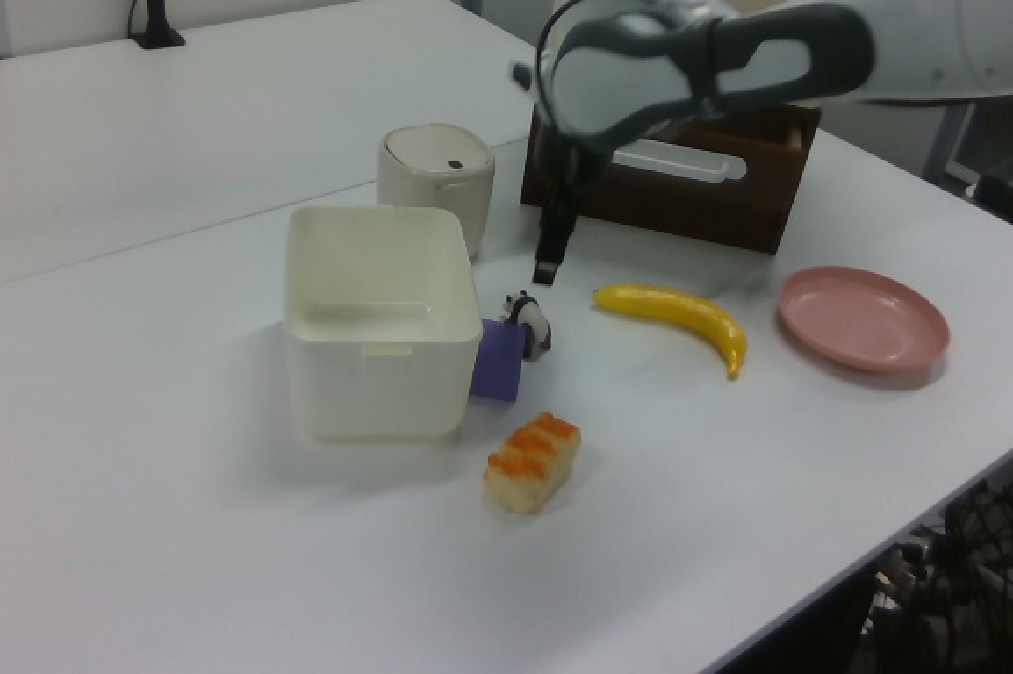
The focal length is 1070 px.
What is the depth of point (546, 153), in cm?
100.0
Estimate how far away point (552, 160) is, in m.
0.998
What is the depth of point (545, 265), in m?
1.043
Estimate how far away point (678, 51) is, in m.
0.757
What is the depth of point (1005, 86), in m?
0.662
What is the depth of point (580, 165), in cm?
99.1
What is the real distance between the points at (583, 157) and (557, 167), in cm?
2.8
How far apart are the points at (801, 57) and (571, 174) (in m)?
0.323
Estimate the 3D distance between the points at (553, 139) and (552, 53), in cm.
8.0
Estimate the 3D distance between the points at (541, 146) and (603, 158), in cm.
5.8
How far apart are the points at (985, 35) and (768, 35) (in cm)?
13.1
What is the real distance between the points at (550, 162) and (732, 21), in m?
0.294
